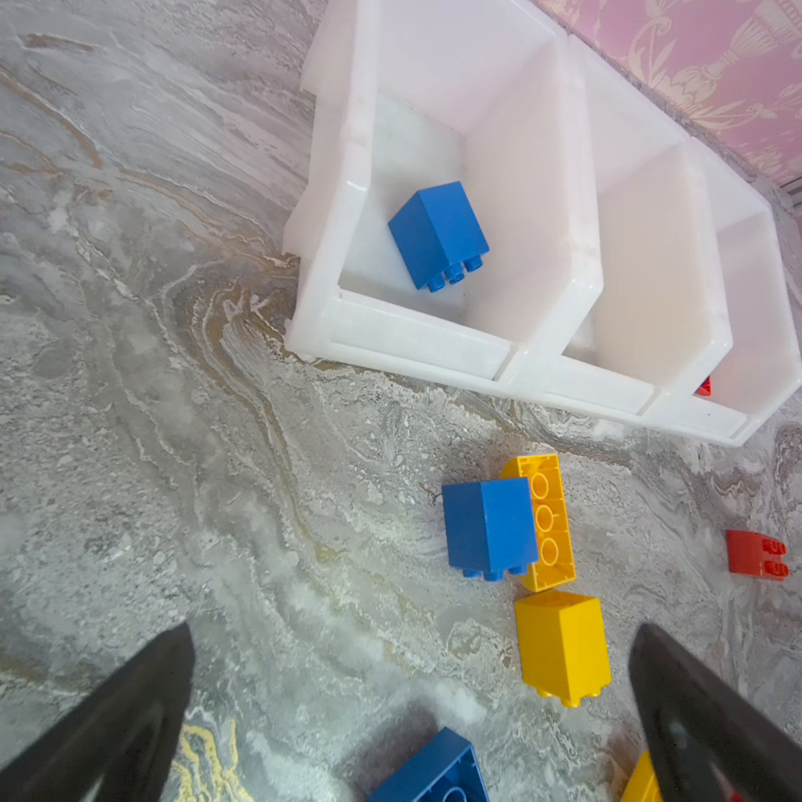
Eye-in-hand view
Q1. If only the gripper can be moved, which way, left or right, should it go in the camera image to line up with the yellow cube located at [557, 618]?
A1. right

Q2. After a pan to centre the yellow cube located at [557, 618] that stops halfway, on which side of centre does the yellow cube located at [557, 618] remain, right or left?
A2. right

